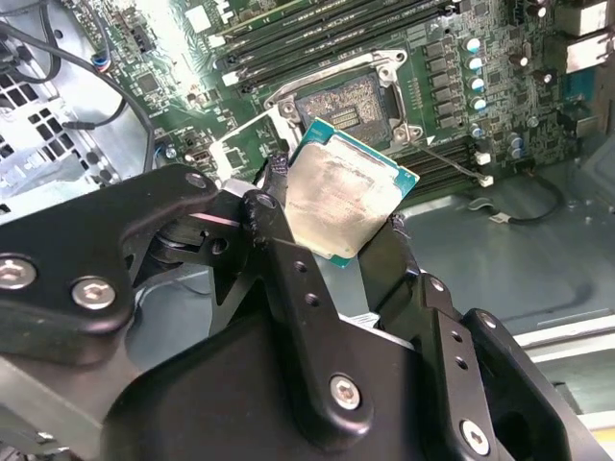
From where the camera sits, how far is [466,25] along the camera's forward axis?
24.0 cm

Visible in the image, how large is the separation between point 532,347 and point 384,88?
18.3 centimetres

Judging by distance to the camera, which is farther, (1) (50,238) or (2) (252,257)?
(2) (252,257)

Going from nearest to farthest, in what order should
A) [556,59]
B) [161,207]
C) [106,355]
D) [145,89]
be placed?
1. [106,355]
2. [161,207]
3. [556,59]
4. [145,89]

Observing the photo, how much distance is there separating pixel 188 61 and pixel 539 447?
0.888 feet

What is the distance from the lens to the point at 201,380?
0.195ft

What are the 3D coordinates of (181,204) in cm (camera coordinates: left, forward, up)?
(3.0, 9.3, 0.6)

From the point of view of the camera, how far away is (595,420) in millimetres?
143

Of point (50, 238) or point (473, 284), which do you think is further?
point (473, 284)

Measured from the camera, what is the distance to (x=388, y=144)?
286 mm

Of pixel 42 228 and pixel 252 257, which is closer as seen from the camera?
pixel 42 228

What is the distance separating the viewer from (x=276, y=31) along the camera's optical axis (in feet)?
0.792

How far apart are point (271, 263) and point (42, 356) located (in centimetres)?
4.4

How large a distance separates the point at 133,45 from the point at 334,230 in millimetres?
203

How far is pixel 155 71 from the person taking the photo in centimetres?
26.1

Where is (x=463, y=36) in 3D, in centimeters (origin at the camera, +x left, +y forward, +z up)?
(-10.2, 24.4, 12.4)

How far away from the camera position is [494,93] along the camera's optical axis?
0.265 metres

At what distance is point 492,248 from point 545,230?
0.035m

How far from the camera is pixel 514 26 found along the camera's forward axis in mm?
239

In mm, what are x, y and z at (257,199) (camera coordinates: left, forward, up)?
(14, 113, 9)

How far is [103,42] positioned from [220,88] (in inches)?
3.11

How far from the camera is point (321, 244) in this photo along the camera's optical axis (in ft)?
0.509

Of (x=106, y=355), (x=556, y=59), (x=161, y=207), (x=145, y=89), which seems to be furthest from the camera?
(x=145, y=89)
